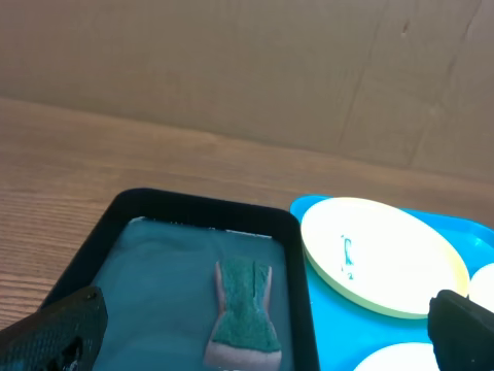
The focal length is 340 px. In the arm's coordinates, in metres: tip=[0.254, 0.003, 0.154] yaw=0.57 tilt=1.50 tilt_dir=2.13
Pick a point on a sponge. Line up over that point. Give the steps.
Sponge: at (243, 348)
Going straight down, the gripper lands: below the image
Offset right in the image ≈ 0.012 m
Offset up in the image ≈ 0.083 m
Image right, in the arm's axes = (cos(yaw), sin(yaw)) = (cos(0.57), sin(0.57)) = (0.842, 0.540)
Image up, in the arm's axes = (-sin(yaw), cos(yaw)) = (-0.540, 0.842)
Move = offset right × image right + offset up × image up = 0.012 × (0.842, 0.540) + 0.083 × (-0.540, 0.842) = (-0.035, 0.076) m
Goal = tip + move = (0.254, 0.003) + (-0.035, 0.076) = (0.219, 0.079) m
Distance to move = √((-0.035)² + 0.076²) = 0.084 m
Already lined up (within 0.02 m)? 0.084 ≥ 0.02, so no
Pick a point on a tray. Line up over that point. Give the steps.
Tray: at (355, 331)
Going straight down, the gripper lands: below the image
Offset right in the image ≈ 0.110 m
Offset up in the image ≈ 0.124 m
Image right, in the arm's axes = (cos(yaw), sin(yaw)) = (cos(0.57), sin(0.57)) = (0.842, 0.540)
Image up, in the arm's axes = (-sin(yaw), cos(yaw)) = (-0.540, 0.842)
Move = offset right × image right + offset up × image up = 0.110 × (0.842, 0.540) + 0.124 × (-0.540, 0.842) = (0.026, 0.164) m
Goal = tip + move = (0.254, 0.003) + (0.026, 0.164) = (0.280, 0.167) m
Distance to move = √(0.026² + 0.164²) = 0.166 m
Already lined up (within 0.02 m)? 0.166 ≥ 0.02, so no
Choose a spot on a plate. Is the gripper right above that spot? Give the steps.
Plate: at (383, 258)
Going straight down, the gripper lands: below the image
Offset right in the image ≈ 0.167 m
Offset up in the image ≈ 0.227 m
Image right, in the arm's axes = (cos(yaw), sin(yaw)) = (cos(0.57), sin(0.57)) = (0.842, 0.540)
Image up, in the arm's axes = (-sin(yaw), cos(yaw)) = (-0.540, 0.842)
Move = offset right × image right + offset up × image up = 0.167 × (0.842, 0.540) + 0.227 × (-0.540, 0.842) = (0.018, 0.281) m
Goal = tip + move = (0.254, 0.003) + (0.018, 0.281) = (0.272, 0.284) m
Distance to move = √(0.018² + 0.281²) = 0.282 m
Lined up (within 0.02 m)? 0.282 ≥ 0.02, so no
